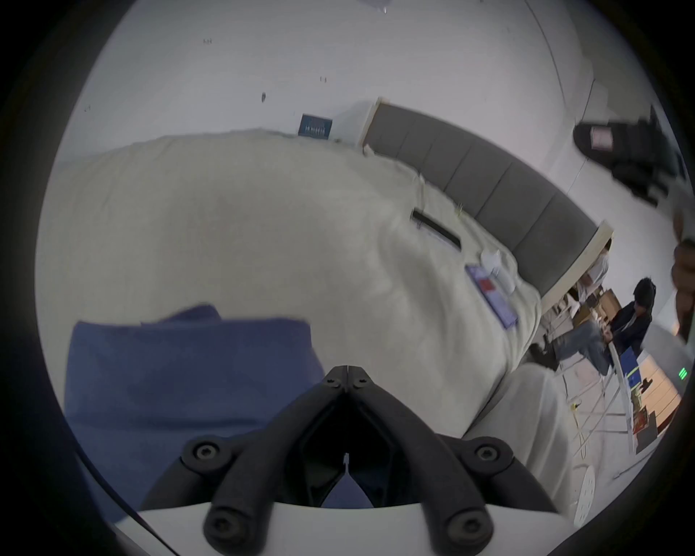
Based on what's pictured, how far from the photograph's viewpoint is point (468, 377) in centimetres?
22.3

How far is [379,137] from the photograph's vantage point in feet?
2.857

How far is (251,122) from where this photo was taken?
0.732 metres

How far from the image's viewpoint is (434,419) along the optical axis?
174mm

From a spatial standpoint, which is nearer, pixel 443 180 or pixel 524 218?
pixel 524 218

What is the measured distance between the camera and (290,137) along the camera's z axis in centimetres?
73.9

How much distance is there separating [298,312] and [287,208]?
0.645 ft

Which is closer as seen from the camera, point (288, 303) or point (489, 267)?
point (288, 303)

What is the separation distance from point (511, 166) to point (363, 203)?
49.4 cm

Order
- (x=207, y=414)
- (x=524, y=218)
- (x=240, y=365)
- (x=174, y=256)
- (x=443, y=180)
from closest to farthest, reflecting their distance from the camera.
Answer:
(x=207, y=414) → (x=240, y=365) → (x=174, y=256) → (x=524, y=218) → (x=443, y=180)

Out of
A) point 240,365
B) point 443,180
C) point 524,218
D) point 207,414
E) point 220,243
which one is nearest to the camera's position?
point 207,414

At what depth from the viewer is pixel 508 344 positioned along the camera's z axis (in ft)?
0.957

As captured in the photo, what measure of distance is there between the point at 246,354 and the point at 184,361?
5.8 centimetres

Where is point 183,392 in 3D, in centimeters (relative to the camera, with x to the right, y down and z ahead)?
(-13.1, 9.1, 11.2)

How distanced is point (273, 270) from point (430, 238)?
34.6cm

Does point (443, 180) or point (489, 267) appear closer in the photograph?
point (489, 267)

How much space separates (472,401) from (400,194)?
1.698 feet

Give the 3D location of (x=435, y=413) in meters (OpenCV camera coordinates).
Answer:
(0.095, 0.147, 0.180)

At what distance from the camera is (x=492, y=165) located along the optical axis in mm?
481

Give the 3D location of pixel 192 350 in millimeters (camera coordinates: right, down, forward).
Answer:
(-135, 62, 137)

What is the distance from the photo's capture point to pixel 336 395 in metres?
0.079

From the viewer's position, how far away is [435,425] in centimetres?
17.1

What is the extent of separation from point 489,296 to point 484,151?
49.4 cm
